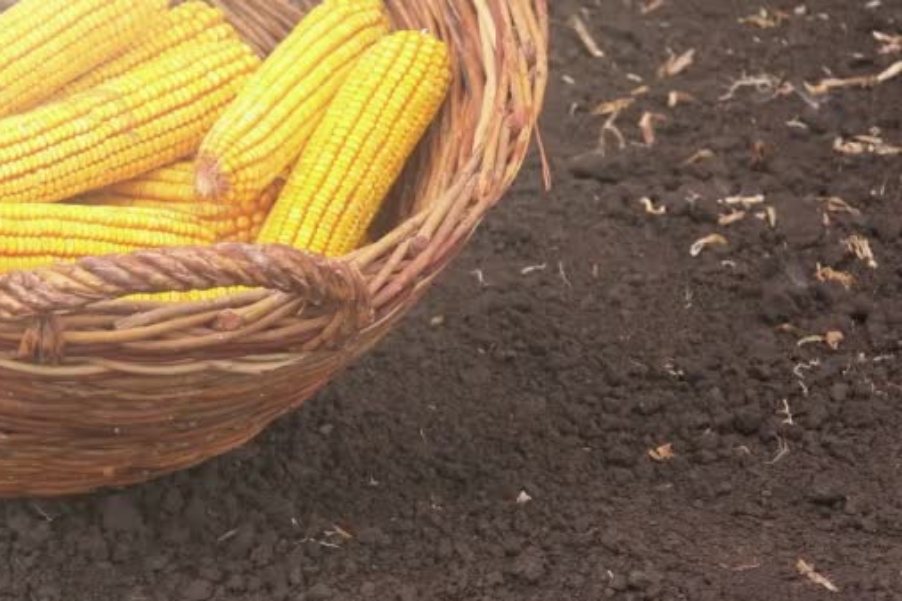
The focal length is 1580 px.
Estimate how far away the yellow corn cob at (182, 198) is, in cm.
300.0
